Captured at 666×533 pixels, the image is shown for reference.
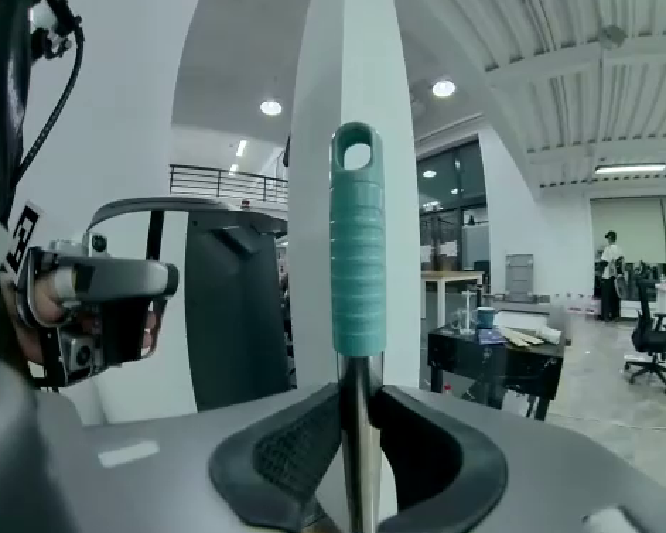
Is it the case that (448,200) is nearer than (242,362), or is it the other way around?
(242,362)

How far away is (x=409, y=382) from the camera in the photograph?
0.406 m

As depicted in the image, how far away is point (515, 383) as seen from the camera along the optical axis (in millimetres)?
473

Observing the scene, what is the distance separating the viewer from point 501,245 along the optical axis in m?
4.159

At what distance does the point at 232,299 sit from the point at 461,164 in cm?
693.9

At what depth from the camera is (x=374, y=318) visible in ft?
0.307

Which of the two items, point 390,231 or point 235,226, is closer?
point 390,231

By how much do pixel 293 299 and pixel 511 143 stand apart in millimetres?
3100

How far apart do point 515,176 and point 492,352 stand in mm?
5512

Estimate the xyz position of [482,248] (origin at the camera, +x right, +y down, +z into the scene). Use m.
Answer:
(3.962, -0.535, 4.819)

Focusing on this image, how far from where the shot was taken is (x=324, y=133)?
369mm

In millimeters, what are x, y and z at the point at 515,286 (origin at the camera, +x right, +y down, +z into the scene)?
(4165, 423, 3819)

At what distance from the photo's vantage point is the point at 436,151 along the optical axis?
582.0cm

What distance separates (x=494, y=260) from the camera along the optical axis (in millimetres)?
4284

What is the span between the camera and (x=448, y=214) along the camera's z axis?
18.811 feet

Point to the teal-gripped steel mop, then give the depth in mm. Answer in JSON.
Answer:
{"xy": [359, 253], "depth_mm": 96}

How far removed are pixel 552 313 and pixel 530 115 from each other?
7.855ft

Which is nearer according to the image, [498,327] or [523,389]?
[523,389]
